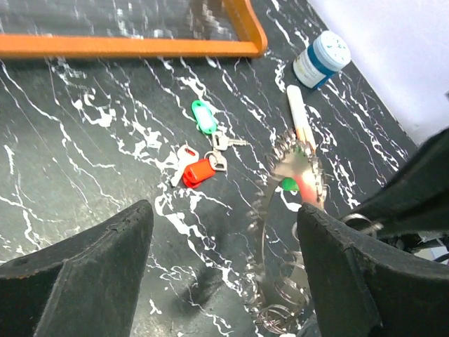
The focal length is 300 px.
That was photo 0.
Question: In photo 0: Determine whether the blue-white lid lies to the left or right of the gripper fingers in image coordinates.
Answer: Right.

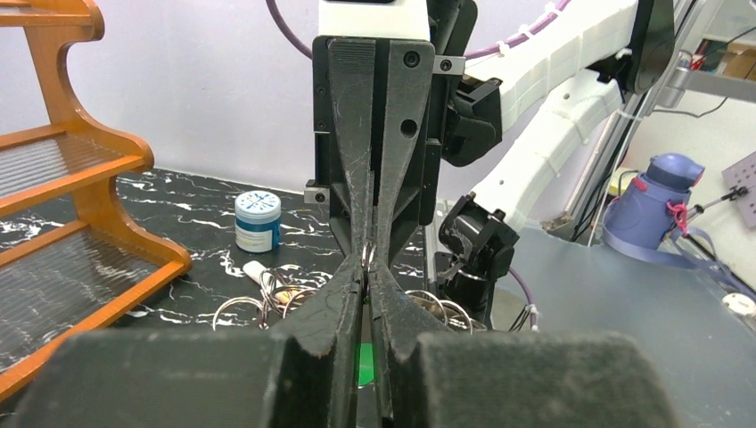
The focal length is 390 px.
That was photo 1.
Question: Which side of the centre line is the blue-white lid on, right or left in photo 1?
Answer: Left.

